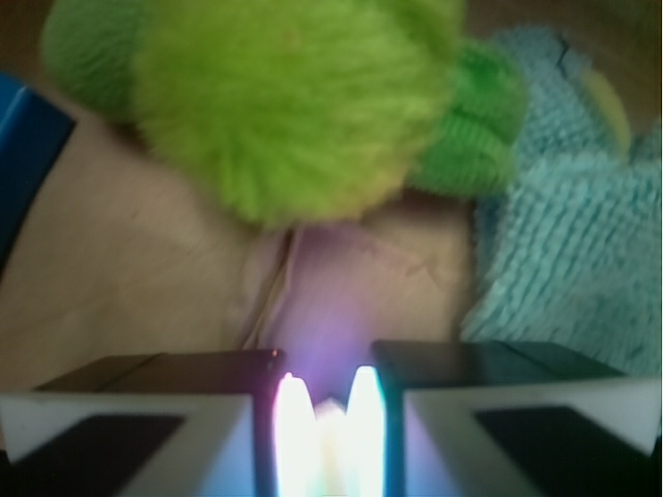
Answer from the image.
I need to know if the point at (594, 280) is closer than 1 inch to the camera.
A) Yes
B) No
B
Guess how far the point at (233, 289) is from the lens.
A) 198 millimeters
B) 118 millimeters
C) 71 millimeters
C
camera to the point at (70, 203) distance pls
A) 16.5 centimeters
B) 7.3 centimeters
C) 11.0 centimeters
B
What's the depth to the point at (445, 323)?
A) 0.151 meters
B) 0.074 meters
B
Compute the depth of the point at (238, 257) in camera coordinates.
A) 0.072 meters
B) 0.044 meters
A
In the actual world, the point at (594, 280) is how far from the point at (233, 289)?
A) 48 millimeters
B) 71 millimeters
B
